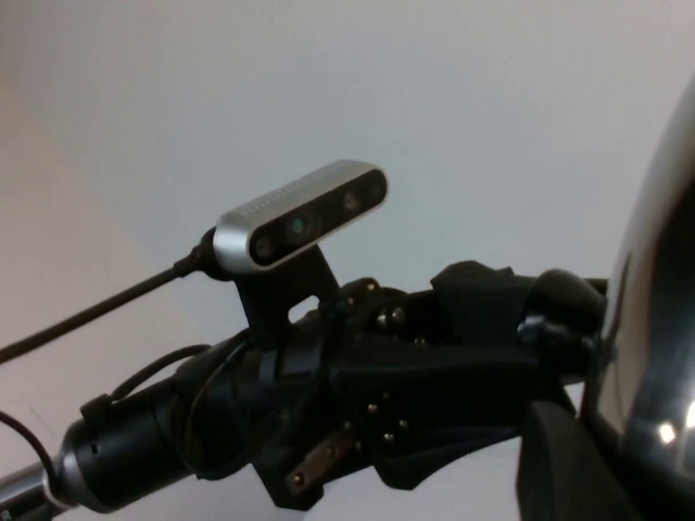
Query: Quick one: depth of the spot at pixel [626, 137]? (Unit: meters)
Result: 0.62 m
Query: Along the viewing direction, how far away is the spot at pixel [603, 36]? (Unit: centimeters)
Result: 61 cm
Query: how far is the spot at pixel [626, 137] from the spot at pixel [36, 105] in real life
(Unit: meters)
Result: 0.87 m
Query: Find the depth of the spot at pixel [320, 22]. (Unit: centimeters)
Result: 76 cm
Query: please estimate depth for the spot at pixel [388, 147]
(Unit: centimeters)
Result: 77 cm
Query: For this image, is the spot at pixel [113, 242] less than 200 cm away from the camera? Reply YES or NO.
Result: YES
